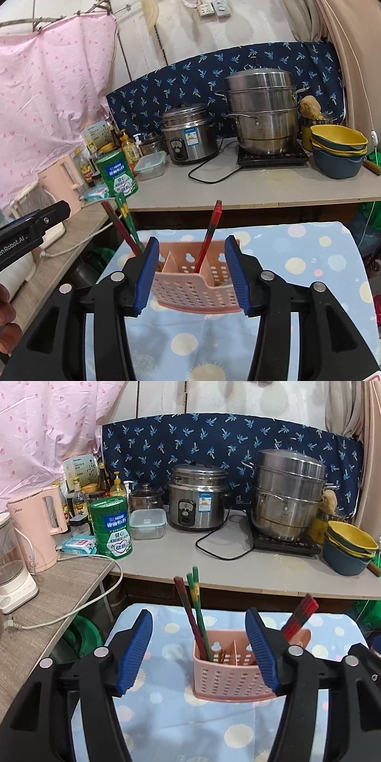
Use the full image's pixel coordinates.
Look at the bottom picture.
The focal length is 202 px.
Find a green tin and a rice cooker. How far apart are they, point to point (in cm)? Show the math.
Green tin: at (112, 527), depth ~ 57.3 cm
Rice cooker: at (197, 500), depth ~ 74.7 cm
Offset across the image ~ 28.8 cm
Depth offset = 74.7 - 57.3 = 17.4 cm
Distance = sqrt(offset across the image**2 + depth offset**2) = sqrt(28.8**2 + 17.4**2) = 33.6 cm
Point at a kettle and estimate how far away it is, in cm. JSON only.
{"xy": [37, 530], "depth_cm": 45.6}
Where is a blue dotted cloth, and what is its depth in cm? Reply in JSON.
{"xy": [165, 723], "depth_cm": 26.4}
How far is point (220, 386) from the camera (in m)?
0.79
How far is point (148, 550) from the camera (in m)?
0.70
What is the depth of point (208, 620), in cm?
48.9
